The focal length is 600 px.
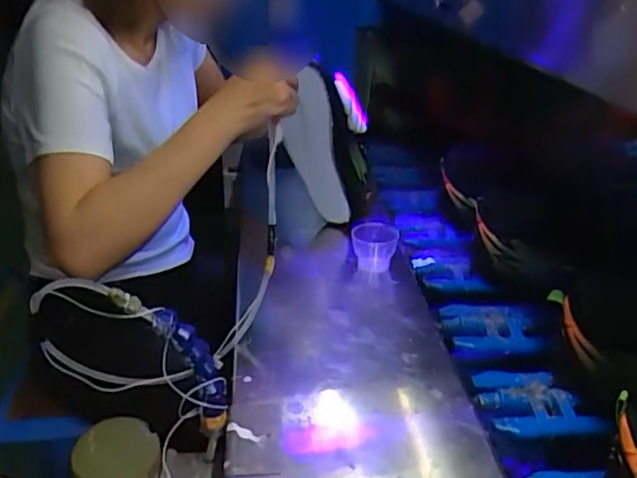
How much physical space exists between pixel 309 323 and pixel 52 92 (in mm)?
384

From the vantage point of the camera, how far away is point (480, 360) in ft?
2.423

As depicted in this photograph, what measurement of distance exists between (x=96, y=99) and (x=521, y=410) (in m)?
0.568

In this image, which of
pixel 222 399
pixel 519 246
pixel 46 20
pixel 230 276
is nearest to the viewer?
pixel 222 399

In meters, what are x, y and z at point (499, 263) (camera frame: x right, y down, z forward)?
(0.253, 0.034, 0.836)

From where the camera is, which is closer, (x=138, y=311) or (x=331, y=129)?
(x=138, y=311)

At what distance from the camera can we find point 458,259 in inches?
36.45

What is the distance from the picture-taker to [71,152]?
63.3cm

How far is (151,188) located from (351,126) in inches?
14.46

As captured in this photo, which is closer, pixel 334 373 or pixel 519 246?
pixel 334 373

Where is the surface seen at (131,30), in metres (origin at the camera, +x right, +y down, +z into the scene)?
(-0.217, -0.242, 0.694)

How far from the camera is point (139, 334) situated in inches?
37.16

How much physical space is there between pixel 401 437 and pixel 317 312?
22.9 centimetres

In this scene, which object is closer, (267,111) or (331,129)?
(267,111)

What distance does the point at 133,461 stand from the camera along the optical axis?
52.2 cm

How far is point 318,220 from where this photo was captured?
975 mm

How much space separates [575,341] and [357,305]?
0.259 m

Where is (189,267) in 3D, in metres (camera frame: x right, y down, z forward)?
(-0.205, 0.045, 0.949)

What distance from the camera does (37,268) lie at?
838 millimetres

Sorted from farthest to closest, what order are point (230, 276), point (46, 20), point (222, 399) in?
1. point (230, 276)
2. point (46, 20)
3. point (222, 399)

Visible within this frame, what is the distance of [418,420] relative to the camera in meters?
0.582

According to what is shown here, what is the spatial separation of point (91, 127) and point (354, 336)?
37.5cm

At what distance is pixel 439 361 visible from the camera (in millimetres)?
656
